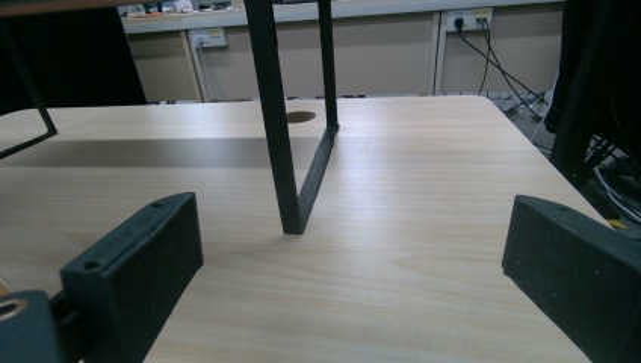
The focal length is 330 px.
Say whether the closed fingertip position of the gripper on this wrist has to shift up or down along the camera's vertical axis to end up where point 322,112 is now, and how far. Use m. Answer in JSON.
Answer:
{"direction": "up", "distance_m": 0.115}

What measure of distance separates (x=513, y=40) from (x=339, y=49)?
0.738 meters

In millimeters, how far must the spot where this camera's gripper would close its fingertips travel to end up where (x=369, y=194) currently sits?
192

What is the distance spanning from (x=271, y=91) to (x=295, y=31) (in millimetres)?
1380

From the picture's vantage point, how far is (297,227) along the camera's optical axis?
25.5 cm

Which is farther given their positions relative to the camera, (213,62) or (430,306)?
(213,62)

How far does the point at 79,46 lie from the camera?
118.1 centimetres

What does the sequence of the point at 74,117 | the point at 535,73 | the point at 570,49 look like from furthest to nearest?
the point at 535,73 → the point at 570,49 → the point at 74,117

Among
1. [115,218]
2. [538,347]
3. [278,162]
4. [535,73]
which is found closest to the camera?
[538,347]

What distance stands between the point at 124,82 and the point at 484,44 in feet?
5.070

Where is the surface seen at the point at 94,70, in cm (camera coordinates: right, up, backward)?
(-85.6, 42.1, -123.5)

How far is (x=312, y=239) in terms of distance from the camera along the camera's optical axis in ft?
0.823

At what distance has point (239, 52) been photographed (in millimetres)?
1565

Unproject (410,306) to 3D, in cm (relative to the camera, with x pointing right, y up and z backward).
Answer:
(5.3, -7.3, -19.2)

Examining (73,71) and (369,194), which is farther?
(73,71)

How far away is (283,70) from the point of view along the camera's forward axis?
1553mm

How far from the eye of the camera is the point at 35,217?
0.304m

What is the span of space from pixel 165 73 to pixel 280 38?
2.192ft

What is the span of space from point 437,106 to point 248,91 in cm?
132.3

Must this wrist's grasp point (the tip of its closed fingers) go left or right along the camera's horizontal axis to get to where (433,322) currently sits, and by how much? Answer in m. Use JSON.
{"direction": "right", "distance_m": 0.054}

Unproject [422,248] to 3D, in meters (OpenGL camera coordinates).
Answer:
(0.073, -0.048, -0.234)

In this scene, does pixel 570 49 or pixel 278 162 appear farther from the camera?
pixel 570 49

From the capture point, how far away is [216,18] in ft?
4.871

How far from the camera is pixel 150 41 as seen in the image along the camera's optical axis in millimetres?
1627

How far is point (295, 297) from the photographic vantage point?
20.4 cm

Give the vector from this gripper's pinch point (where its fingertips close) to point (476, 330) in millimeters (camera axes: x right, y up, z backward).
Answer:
(75, -74, -63)

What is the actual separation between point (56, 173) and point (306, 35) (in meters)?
1.256
